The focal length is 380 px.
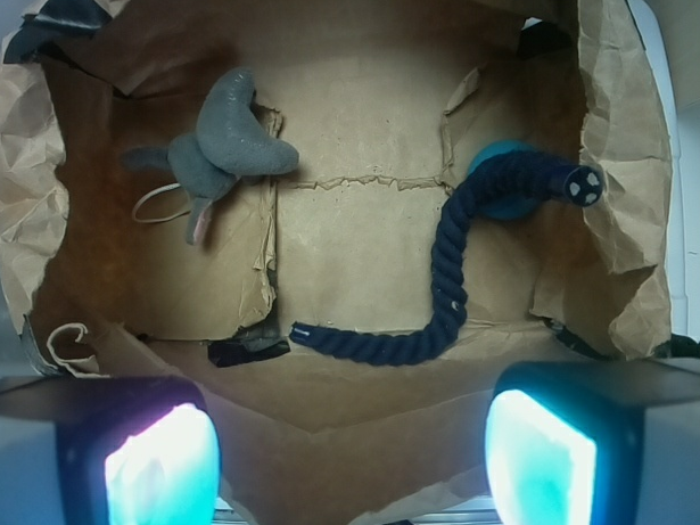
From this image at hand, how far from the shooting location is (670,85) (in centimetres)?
20.9

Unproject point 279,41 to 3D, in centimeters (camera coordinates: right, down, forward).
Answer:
(-4.0, -12.7, 21.0)

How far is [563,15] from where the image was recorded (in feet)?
0.456

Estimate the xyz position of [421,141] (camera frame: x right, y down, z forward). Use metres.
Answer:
(0.042, -0.071, 0.222)

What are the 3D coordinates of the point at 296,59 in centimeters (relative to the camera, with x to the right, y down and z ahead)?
(-3.1, -12.0, 21.8)

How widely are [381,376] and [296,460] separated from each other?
7.5 centimetres

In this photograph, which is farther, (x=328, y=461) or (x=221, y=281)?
(x=221, y=281)

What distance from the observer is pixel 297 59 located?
218mm

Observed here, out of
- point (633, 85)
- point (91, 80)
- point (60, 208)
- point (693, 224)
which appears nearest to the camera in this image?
point (633, 85)

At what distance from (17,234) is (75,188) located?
82mm

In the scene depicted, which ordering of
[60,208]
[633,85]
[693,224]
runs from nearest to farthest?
[633,85], [60,208], [693,224]

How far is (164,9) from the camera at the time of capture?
0.169 meters

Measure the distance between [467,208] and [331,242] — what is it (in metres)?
0.080

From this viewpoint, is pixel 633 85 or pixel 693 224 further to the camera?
pixel 693 224

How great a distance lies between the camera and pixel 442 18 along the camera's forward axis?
0.201 meters

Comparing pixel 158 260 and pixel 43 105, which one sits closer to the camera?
pixel 43 105

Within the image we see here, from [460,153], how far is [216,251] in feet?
0.512

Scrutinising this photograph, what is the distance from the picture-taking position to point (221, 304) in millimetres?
228

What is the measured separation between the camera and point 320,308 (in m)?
0.227

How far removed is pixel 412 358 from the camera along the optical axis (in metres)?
0.213

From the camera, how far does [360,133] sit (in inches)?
8.83

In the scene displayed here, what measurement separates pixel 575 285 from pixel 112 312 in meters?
0.253

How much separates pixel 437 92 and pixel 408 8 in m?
0.047
